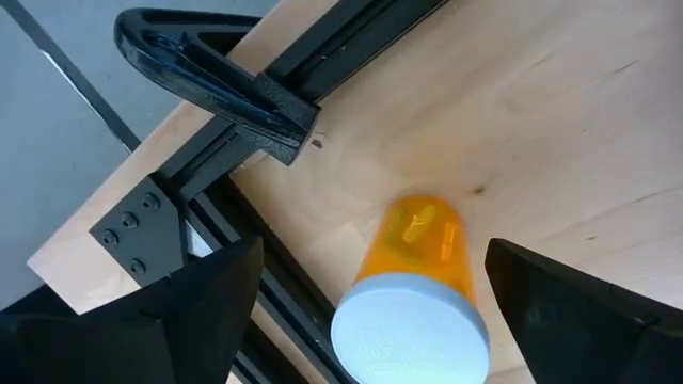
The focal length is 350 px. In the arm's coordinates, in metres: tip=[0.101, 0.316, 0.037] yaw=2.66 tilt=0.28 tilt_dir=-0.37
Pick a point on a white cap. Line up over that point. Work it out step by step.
White cap: pixel (409, 329)
Going straight down, the gripper lands at: (376, 255)
Gap right in the image ~ 0.013 m
Gap up in the image ~ -0.011 m
Image right, in the arm's axes = (cos(yaw), sin(yaw)) = (cos(2.66), sin(2.66)) = (-0.886, 0.463)
Image up, in the arm's axes = (-sin(yaw), cos(yaw)) = (-0.463, -0.886)
Move = gap right * image right + gap up * image up = 0.013 * (-0.886, 0.463) + (-0.011) * (-0.463, -0.886) = (-0.006, 0.016) m
Goal = tip + move = (0.101, 0.316) + (-0.006, 0.016) = (0.095, 0.332) m
Distance to move = sqrt((-0.006)**2 + 0.016**2) = 0.017 m
Lined up before moving (within 0.02 m)? 0.017 < 0.02, so yes
